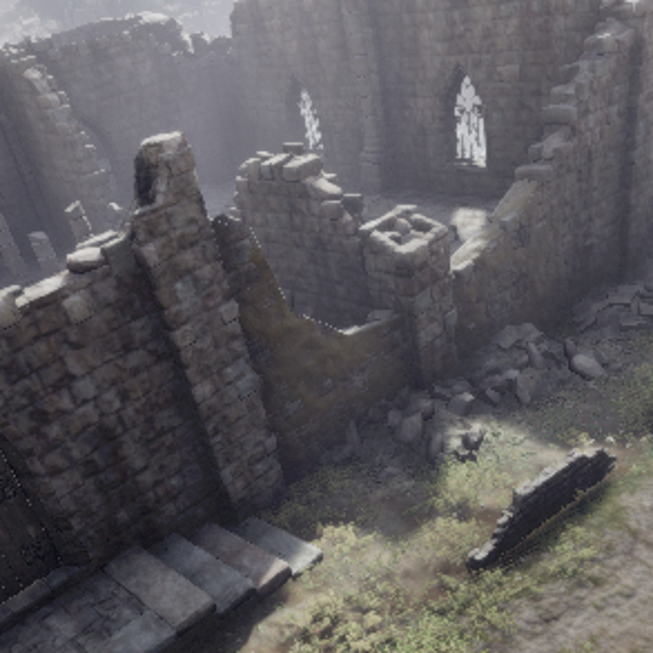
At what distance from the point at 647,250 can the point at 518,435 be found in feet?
36.1

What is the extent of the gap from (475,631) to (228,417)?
19.0 ft

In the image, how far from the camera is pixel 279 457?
47.3 ft

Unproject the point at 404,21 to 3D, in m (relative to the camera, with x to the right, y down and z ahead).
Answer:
(2.66, -9.77, 25.76)

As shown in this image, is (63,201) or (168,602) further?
(63,201)

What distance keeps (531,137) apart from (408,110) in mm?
5157

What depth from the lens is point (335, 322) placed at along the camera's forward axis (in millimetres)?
18774

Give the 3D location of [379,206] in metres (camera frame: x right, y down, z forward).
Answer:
(2.01, -4.14, 27.21)

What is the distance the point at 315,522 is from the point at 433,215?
1443 cm

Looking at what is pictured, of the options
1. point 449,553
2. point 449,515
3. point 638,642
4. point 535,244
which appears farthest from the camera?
point 535,244

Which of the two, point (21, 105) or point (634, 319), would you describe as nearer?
point (634, 319)

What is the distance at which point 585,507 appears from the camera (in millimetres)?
12529

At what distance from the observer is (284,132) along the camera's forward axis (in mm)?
32690

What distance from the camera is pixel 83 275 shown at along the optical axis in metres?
11.2

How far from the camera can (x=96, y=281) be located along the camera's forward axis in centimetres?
1131

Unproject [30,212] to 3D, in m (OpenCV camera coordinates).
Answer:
(-11.67, -4.18, 30.04)

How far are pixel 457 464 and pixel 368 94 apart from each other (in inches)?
701

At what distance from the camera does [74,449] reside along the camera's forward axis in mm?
11500

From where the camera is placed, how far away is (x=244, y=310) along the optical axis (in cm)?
1323

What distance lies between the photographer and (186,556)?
40.3ft

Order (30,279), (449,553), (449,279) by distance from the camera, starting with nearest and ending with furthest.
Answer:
(449,553), (449,279), (30,279)

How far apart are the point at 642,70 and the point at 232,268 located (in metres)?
13.8

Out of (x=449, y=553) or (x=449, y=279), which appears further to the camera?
(x=449, y=279)
